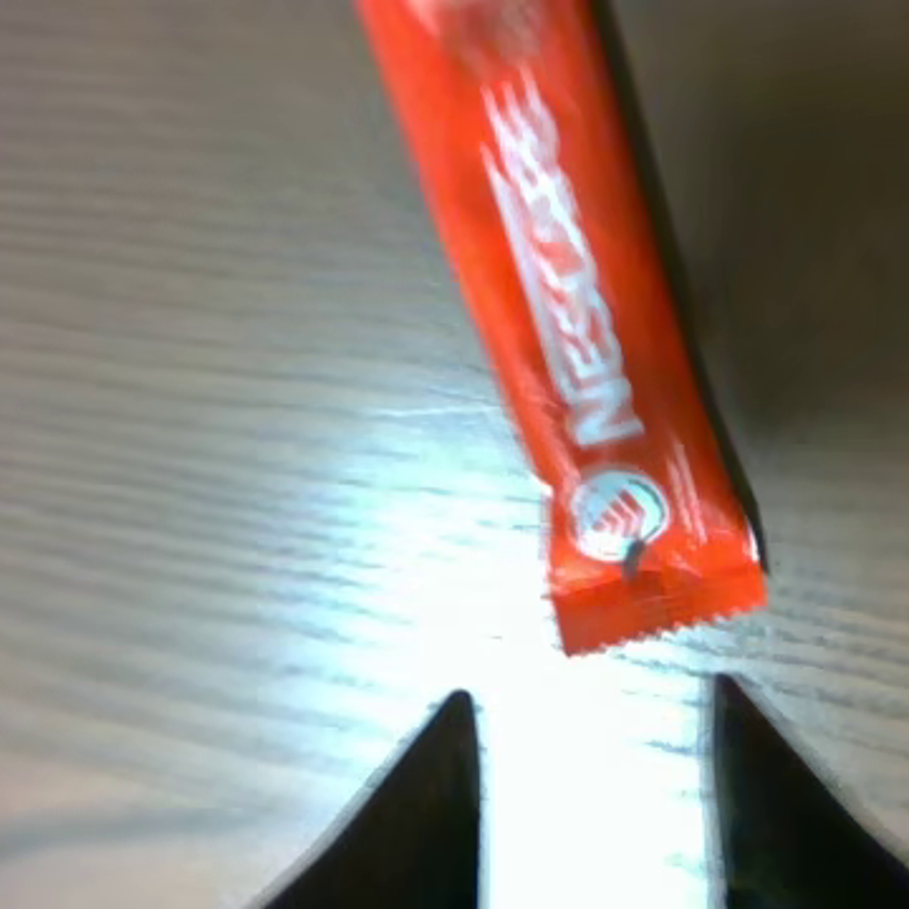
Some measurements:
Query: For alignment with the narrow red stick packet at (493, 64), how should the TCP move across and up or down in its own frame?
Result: 0.010 m left / 0.073 m up
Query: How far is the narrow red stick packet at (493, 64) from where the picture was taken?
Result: about 0.105 m
